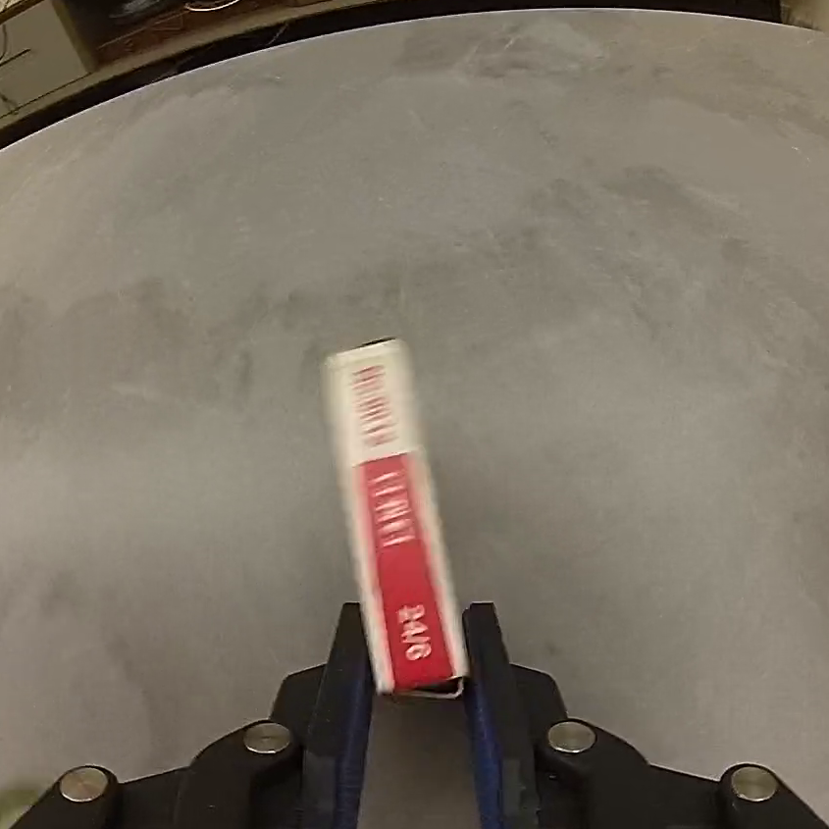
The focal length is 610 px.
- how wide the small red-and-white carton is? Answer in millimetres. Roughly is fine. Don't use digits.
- Sixteen millimetres.
